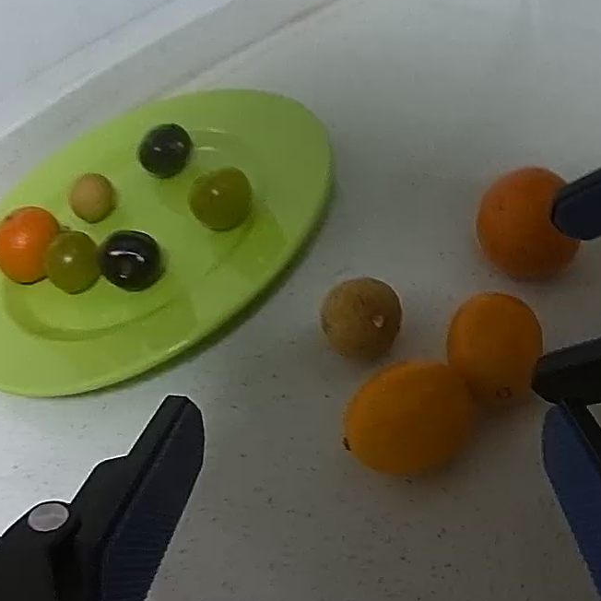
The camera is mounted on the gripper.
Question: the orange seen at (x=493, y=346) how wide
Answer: That'd be about 30 mm.

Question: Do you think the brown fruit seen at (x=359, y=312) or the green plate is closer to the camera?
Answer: It looks like the brown fruit is nearer.

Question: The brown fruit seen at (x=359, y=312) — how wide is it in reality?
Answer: Just about 27 mm.

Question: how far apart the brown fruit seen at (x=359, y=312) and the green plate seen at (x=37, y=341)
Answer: Best guess: 150 mm.

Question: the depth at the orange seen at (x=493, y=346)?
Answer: 162 mm.

